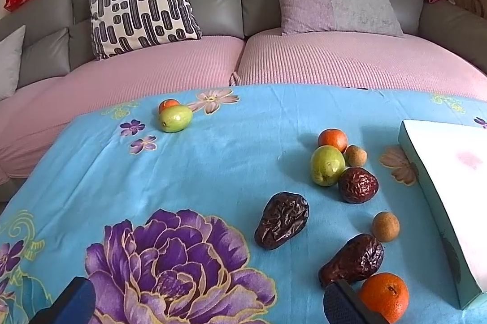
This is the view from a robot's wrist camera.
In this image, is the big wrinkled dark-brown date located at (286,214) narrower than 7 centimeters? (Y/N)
Y

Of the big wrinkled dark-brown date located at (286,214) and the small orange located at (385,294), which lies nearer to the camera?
the small orange

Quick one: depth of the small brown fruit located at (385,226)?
approximately 19.6 centimeters

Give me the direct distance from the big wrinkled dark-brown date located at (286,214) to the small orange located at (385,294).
approximately 10.2 centimeters

